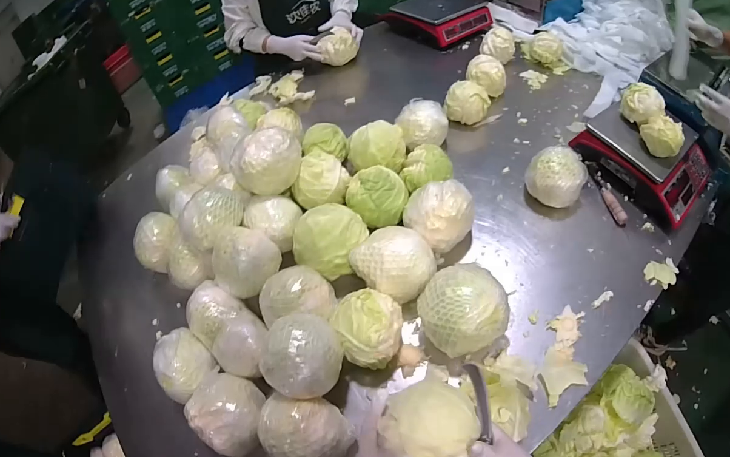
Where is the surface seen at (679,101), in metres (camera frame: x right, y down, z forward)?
(0.839, -0.373, 0.705)

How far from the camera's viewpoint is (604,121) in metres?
0.713

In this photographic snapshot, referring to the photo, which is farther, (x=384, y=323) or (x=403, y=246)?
(x=403, y=246)

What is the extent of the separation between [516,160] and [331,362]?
1.991ft

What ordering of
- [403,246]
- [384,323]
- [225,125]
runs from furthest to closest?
1. [225,125]
2. [403,246]
3. [384,323]

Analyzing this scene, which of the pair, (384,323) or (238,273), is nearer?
(384,323)

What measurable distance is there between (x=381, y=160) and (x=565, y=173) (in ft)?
1.199

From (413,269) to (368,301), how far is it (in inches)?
3.59

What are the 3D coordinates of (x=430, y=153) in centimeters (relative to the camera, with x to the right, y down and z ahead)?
(12.7, -14.8, 71.8)

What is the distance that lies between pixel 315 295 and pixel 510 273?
35.7 centimetres

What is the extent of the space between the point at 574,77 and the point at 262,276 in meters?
1.085

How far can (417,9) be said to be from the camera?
1.121 meters

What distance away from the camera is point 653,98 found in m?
0.612

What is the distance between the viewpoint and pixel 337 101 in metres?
1.210

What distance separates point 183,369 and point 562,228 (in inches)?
30.35

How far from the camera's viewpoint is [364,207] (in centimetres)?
68.9

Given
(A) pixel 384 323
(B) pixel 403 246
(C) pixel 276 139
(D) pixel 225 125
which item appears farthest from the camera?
(D) pixel 225 125

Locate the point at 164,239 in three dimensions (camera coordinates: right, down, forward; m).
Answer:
(-0.452, 0.018, 0.749)

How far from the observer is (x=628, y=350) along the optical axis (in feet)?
2.390

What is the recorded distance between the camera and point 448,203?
61.6 centimetres

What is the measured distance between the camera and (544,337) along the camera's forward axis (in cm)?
57.3

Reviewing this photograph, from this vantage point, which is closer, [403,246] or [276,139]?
[403,246]

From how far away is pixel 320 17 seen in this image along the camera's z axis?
1171 mm
